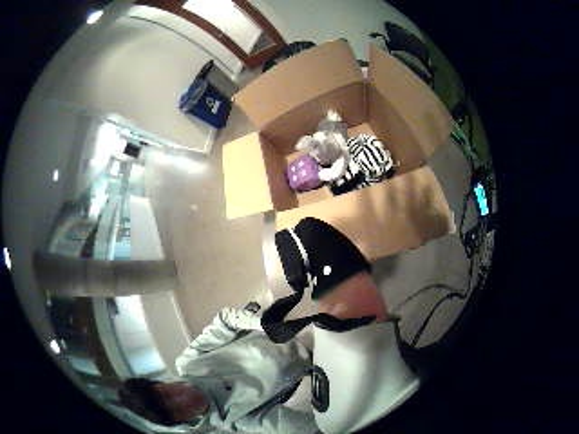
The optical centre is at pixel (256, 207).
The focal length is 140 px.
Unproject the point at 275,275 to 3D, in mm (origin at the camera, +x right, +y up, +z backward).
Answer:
(58, -208, -397)

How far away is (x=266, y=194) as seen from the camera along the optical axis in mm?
276

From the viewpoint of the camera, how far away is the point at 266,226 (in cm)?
43.1

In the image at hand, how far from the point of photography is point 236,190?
306 millimetres

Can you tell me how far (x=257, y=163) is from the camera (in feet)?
0.958

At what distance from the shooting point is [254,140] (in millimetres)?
304

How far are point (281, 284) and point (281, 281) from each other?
1.2 cm

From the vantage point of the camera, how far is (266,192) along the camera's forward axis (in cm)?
27.6

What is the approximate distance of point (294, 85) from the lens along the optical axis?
217 mm

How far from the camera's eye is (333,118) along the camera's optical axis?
10.37 inches

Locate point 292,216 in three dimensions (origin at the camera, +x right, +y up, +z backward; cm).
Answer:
(6.2, -1.5, -24.1)

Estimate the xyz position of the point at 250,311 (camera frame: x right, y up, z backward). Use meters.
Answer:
(-0.027, -0.458, -0.523)

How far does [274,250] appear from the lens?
411 mm
